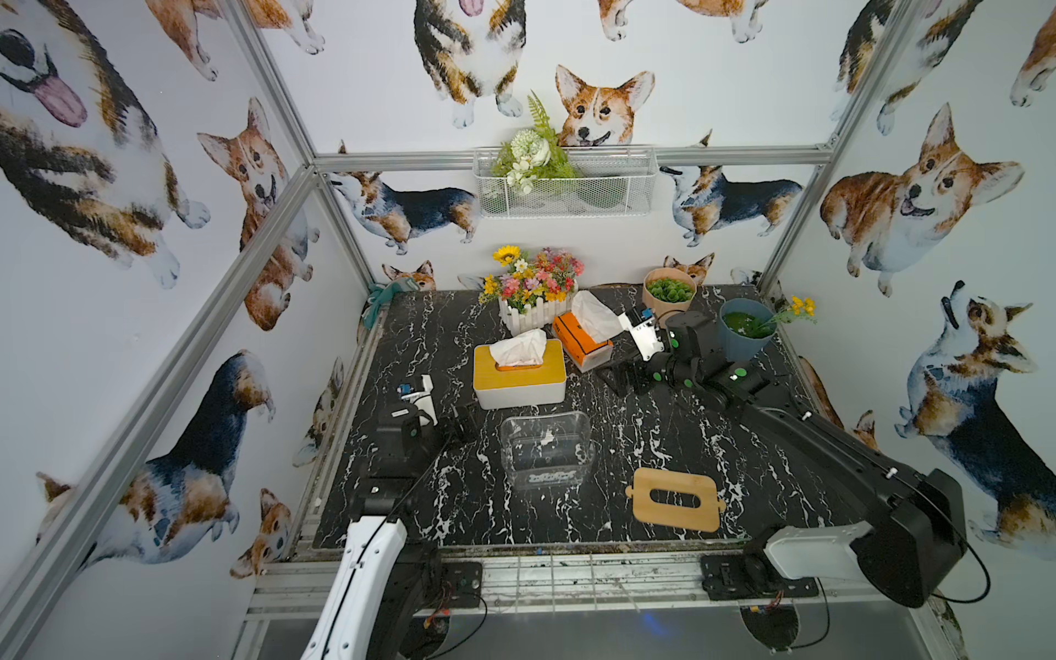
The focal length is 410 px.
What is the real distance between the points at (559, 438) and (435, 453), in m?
0.336
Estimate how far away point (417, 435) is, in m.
0.620
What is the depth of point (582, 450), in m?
0.923
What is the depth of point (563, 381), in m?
0.931
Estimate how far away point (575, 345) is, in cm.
103.5
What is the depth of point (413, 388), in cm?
69.7
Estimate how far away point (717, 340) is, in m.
0.597
